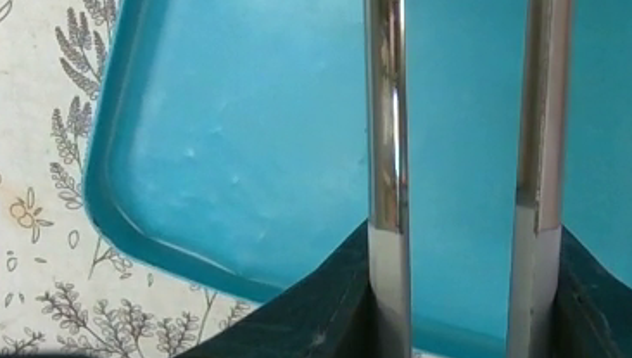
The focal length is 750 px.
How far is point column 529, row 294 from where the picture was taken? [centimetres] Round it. 10cm
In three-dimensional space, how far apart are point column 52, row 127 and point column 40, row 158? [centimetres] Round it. 1cm
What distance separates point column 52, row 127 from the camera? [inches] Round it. 10in
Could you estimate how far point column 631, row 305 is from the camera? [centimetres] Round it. 9cm
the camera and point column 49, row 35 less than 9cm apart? no
